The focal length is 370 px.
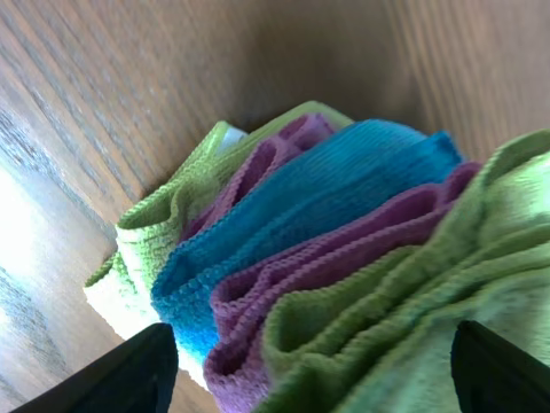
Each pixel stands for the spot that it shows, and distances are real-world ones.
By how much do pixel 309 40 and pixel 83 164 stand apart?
0.420ft

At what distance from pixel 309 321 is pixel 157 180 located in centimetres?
11.3

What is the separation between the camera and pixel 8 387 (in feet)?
0.576

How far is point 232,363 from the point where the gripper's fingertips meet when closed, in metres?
0.025

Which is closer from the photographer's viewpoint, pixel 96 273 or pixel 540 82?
pixel 96 273

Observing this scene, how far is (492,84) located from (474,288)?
0.781 ft

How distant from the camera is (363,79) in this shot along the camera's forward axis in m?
0.219

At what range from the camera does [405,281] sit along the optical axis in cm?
9.4

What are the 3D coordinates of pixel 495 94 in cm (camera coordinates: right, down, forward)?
(16.8, -8.5, 26.8)

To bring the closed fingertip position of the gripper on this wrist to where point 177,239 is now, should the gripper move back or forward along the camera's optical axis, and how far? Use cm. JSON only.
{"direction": "forward", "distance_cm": 6.2}

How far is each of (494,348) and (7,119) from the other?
7.12 inches

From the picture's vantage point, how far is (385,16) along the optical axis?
21.7cm

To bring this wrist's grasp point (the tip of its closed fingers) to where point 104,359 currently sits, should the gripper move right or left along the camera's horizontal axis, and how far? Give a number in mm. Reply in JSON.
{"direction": "left", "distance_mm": 42}

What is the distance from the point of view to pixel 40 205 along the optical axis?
0.165 metres

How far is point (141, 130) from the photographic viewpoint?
0.174 metres

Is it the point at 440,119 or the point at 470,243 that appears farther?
the point at 440,119

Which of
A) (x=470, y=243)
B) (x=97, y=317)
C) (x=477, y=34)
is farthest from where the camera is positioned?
(x=477, y=34)

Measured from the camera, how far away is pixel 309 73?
20.4cm

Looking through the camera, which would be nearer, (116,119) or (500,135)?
(116,119)

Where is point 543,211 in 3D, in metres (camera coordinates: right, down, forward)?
(0.070, 0.001, 0.091)

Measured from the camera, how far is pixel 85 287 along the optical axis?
0.167 meters

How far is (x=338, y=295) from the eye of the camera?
100 mm

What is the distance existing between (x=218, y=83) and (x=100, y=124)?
0.185 ft

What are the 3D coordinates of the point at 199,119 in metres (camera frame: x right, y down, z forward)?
(-0.036, -0.042, 0.184)

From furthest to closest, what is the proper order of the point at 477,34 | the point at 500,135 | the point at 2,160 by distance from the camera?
the point at 500,135 > the point at 477,34 > the point at 2,160

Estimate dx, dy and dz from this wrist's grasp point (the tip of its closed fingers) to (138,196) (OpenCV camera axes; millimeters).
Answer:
(-71, -38, 85)

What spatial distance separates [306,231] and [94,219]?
0.341 ft
